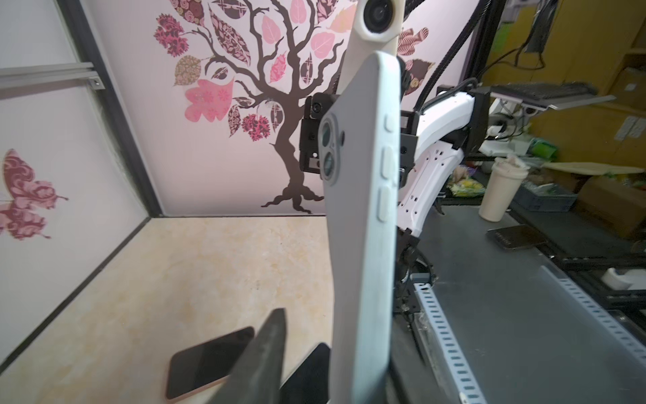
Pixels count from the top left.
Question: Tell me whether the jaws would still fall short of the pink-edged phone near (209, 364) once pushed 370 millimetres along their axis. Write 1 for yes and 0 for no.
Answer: 0

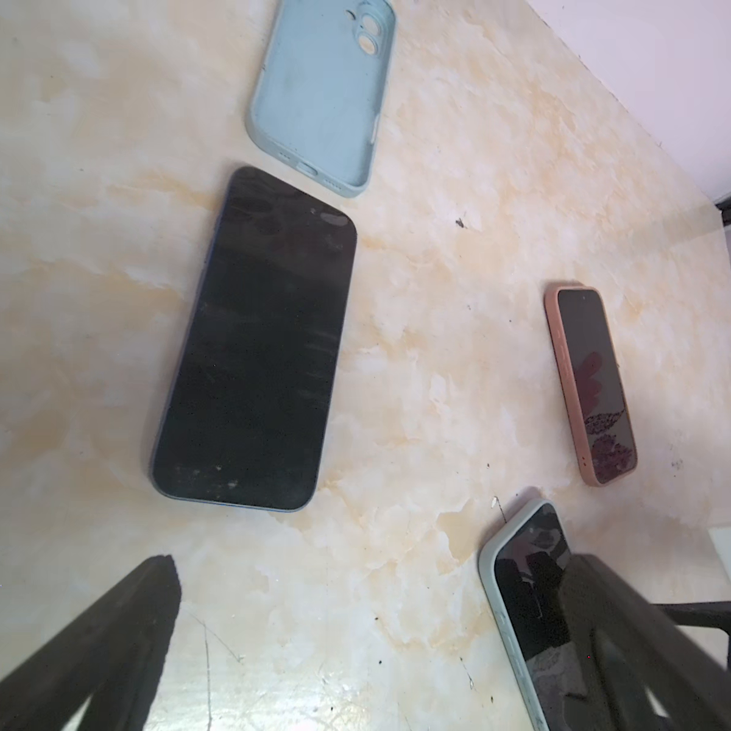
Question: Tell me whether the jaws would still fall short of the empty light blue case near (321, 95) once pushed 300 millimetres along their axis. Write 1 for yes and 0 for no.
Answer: 0

